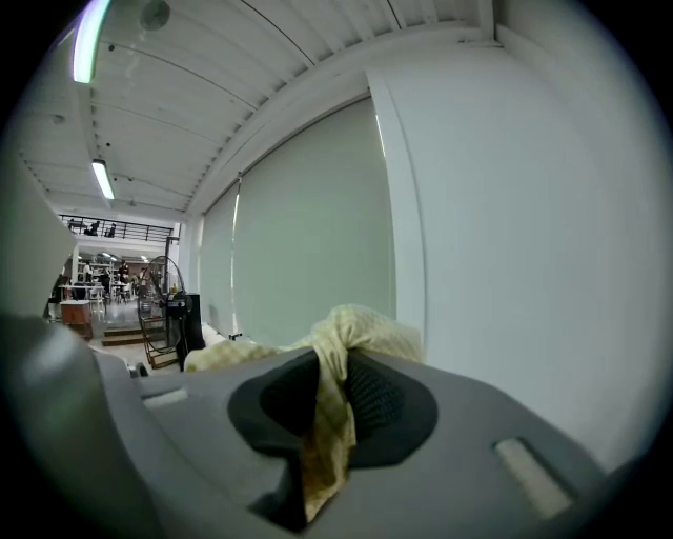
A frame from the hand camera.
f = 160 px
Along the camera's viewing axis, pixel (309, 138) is 104.1cm out.
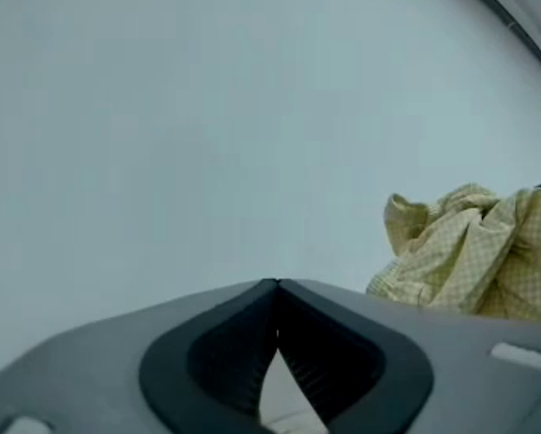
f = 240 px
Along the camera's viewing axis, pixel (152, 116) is 41.3cm out.
